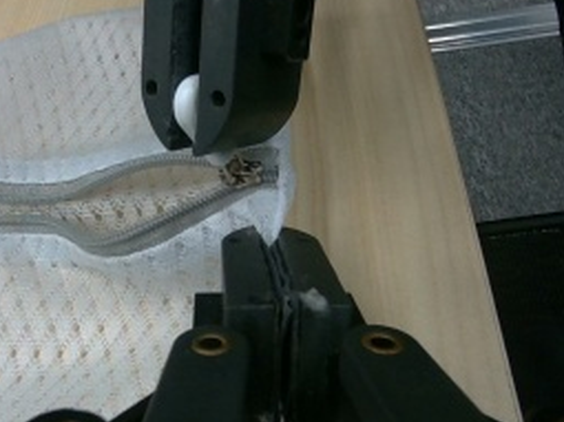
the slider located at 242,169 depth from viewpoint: 135 millimeters
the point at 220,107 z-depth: 87 millimeters
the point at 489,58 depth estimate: 1117 millimeters
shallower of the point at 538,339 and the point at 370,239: the point at 370,239
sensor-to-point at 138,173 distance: 147 millimeters
